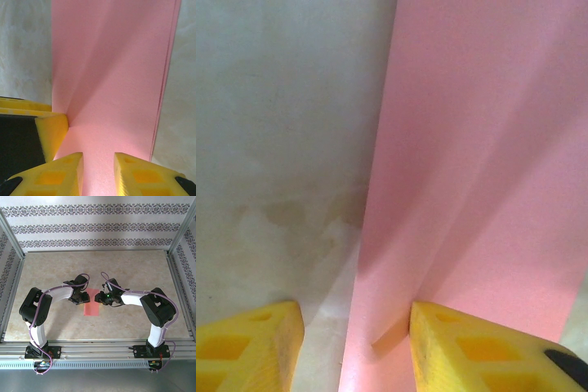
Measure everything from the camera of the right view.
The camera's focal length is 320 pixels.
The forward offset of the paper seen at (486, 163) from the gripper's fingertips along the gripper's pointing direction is 1.9 centimeters.
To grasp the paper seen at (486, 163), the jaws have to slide right.
